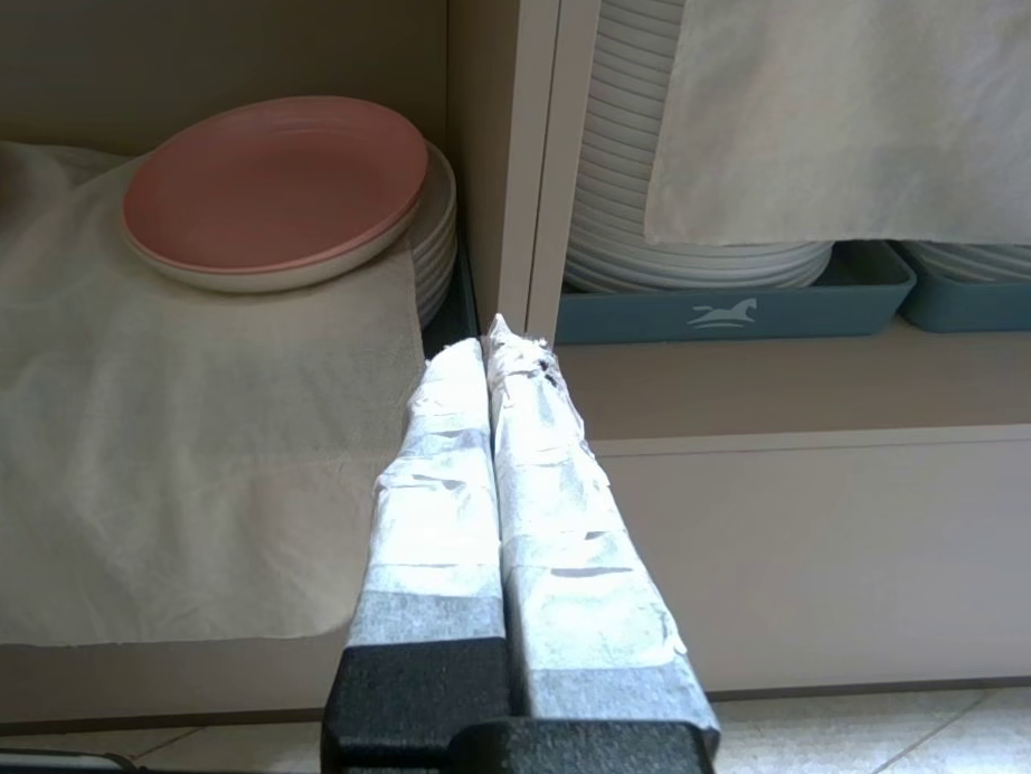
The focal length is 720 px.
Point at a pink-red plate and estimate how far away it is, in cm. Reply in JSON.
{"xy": [272, 196], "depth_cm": 45.6}
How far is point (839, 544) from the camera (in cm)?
48.7
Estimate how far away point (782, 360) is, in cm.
45.4
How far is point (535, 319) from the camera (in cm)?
34.4
